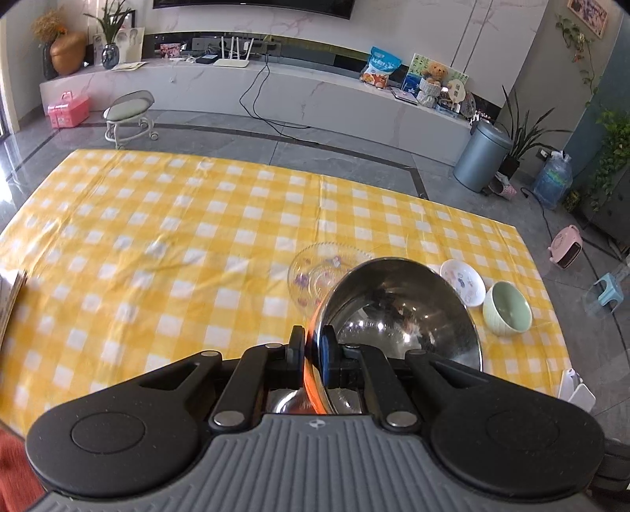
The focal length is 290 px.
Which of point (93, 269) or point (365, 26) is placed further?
point (365, 26)

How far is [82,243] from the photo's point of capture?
35.7 cm

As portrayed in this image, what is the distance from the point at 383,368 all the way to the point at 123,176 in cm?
58.7

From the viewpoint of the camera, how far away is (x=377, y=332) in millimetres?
193

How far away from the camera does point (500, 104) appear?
1.51 meters

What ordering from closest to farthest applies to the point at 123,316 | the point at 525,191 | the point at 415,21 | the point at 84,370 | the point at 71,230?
1. the point at 84,370
2. the point at 123,316
3. the point at 71,230
4. the point at 415,21
5. the point at 525,191

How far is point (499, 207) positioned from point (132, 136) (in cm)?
211.4

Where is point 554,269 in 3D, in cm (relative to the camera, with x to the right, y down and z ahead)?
(138.1, 3.8, 128.8)

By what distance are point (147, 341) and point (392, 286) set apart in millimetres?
283

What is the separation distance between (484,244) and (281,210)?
0.43 metres

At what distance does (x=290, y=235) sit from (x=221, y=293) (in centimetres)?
14.7

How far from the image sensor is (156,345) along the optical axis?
0.30 meters

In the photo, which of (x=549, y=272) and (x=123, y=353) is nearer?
(x=123, y=353)

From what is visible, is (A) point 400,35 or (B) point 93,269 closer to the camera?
(B) point 93,269

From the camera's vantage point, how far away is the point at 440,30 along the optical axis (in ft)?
3.98

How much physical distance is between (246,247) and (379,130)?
1.45 metres

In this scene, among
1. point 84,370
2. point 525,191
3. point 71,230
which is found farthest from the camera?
point 525,191

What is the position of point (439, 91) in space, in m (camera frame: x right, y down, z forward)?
(0.746, -1.038, 1.443)

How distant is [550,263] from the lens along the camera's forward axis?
1.31 metres

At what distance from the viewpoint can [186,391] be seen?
68mm

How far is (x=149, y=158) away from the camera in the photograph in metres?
0.52

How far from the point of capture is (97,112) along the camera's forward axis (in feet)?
4.59

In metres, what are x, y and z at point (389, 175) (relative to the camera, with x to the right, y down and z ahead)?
(0.379, -0.452, 1.428)
